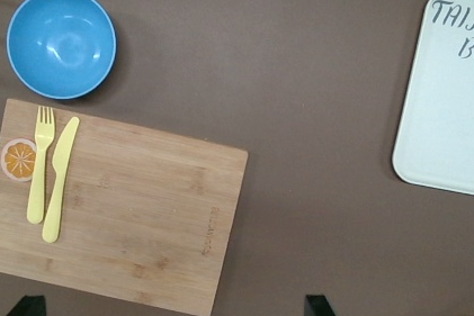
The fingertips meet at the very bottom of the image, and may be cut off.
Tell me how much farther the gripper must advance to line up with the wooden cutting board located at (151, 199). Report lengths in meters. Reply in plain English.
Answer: In the gripper's forward direction, the gap from the tips to the wooden cutting board located at (151, 199) measures 0.420 m.
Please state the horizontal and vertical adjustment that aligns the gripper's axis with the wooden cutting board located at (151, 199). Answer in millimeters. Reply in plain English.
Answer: Aligning the claw with the wooden cutting board located at (151, 199) in the tool frame takes 61 mm to the left and 55 mm down.
